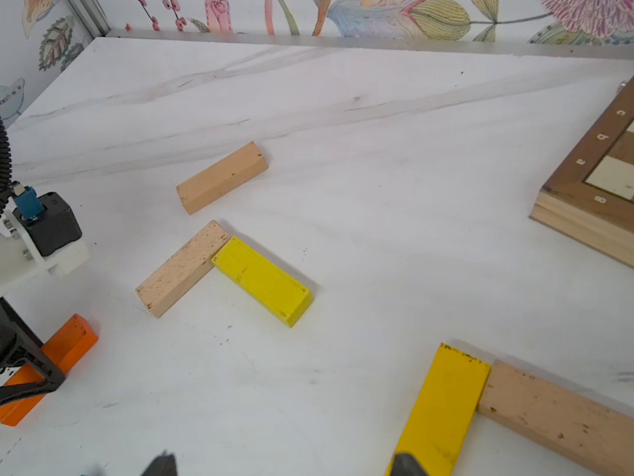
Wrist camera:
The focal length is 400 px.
[request] Seen from the camera, which is farther off, the spot at (29, 162) or the yellow stem seen at (440, 415)?
[reply] the spot at (29, 162)
[request] Looking at this photo, would you say the spot at (82, 307) is nearer to the camera than the beige top bar seen at (587, 434)? (yes/no)
[reply] no
[request] How much farther than the spot at (538, 378) is the spot at (116, 6) from the camera? (in centimeters)
[reply] 40.4 cm
